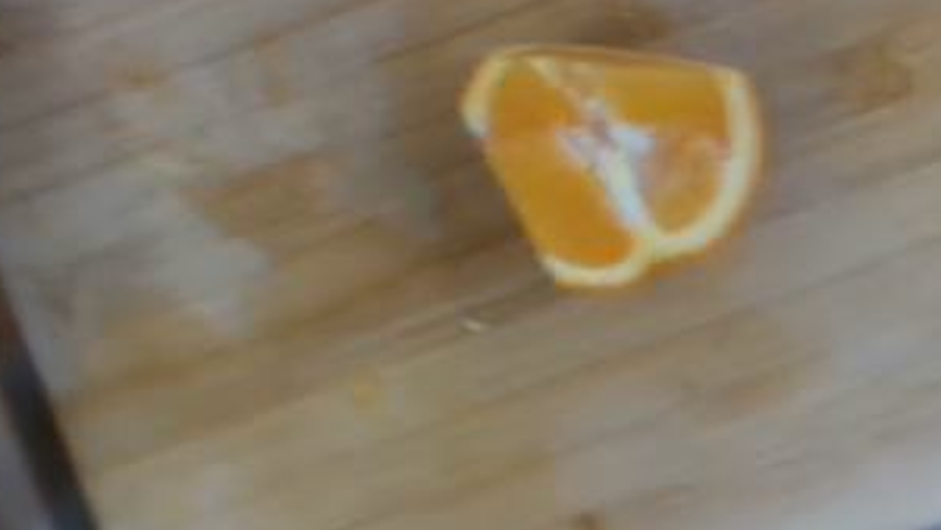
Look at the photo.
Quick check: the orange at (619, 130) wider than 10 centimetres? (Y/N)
N

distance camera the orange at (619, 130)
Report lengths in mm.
Approx. 365 millimetres

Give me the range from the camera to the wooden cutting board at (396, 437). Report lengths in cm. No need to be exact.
Approx. 40 centimetres

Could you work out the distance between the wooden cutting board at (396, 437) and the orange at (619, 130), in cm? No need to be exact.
Approx. 11 centimetres

